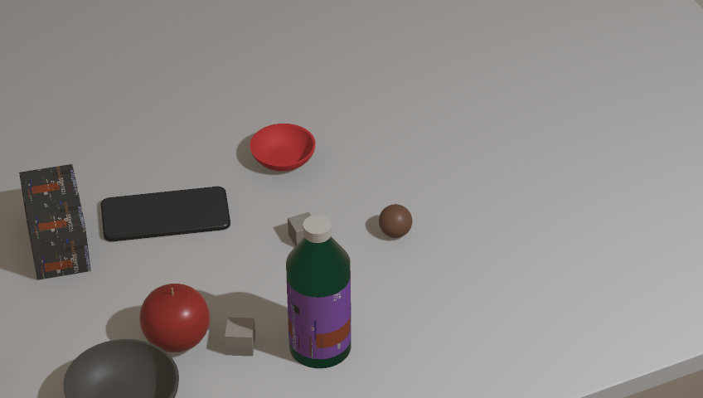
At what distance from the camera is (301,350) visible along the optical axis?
2276mm

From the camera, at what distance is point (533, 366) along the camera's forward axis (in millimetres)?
2286

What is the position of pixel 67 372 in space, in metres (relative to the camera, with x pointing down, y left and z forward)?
(0.188, 0.307, 2.234)

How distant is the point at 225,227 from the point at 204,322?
0.20m

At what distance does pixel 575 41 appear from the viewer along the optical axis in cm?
272.2

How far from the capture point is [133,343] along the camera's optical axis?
2.27 meters

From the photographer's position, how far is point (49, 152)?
100.83 inches

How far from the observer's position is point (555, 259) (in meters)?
2.41

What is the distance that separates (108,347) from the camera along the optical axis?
2.27m

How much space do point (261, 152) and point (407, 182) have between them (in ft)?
0.61

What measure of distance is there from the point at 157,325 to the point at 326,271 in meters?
0.21

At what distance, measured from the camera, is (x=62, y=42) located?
8.946 feet

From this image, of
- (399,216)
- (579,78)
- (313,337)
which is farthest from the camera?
(579,78)

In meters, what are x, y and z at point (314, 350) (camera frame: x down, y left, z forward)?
(0.166, 0.041, 2.267)

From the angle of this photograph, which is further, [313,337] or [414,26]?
[414,26]

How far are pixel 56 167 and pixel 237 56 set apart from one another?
37.0 cm

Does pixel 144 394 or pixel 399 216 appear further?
pixel 399 216
